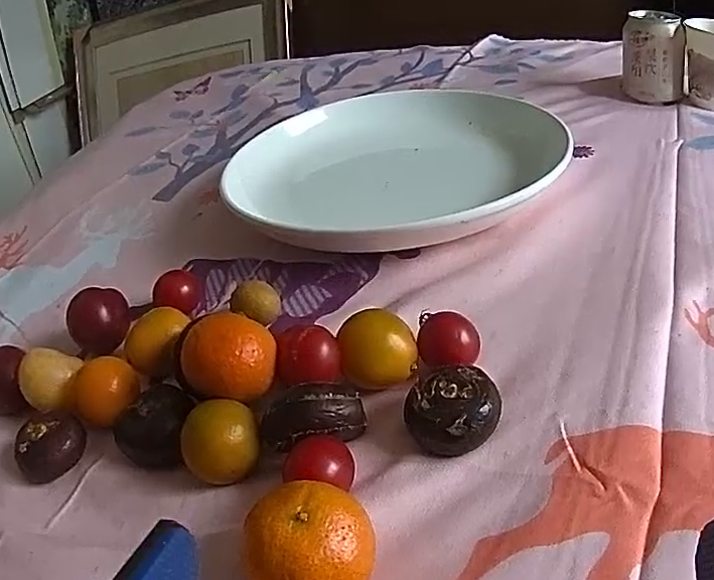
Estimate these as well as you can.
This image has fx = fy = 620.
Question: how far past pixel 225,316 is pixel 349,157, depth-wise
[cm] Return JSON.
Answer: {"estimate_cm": 23.9}

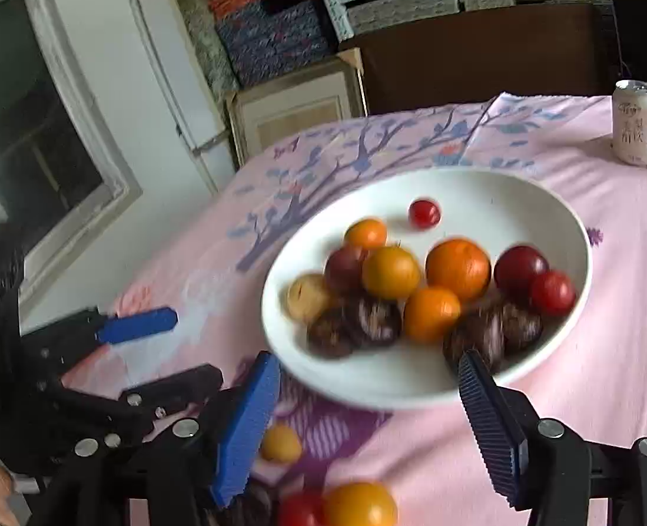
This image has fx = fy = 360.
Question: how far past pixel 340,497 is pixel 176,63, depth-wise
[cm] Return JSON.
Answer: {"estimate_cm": 112.4}

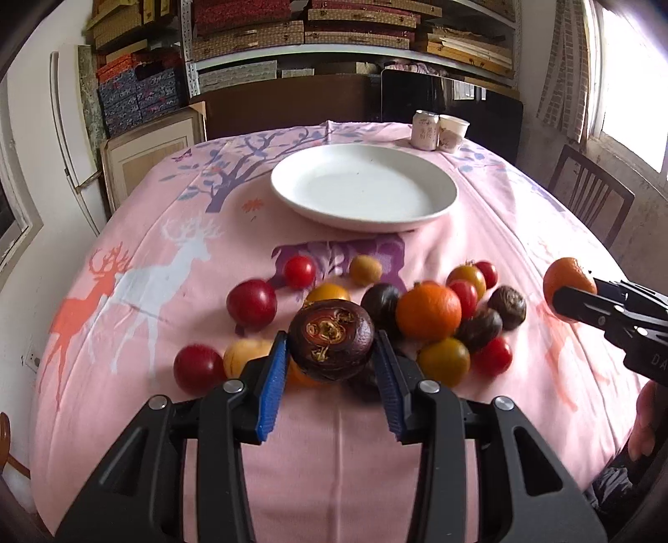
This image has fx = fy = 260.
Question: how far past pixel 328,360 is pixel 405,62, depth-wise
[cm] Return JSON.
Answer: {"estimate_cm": 87.9}

